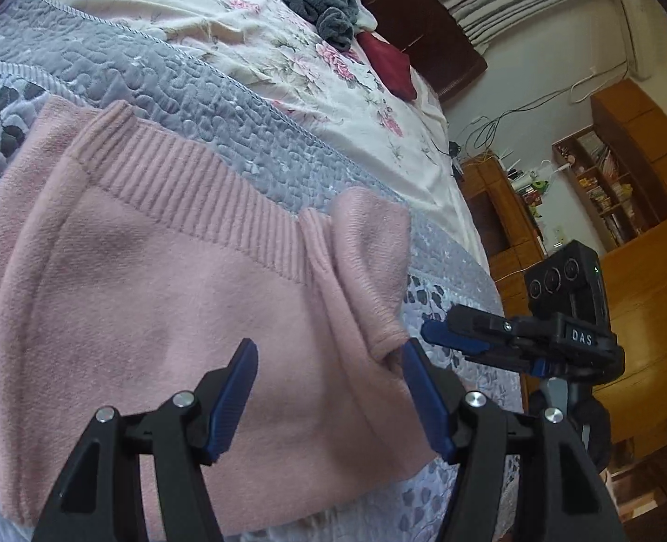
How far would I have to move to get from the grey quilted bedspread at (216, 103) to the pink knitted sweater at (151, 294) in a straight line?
0.227 meters.
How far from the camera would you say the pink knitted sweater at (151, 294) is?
0.137 meters.
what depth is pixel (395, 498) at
0.221 meters.
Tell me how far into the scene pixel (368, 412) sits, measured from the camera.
0.197 meters.
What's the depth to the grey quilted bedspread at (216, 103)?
0.251 meters.
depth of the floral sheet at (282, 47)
0.447 meters.
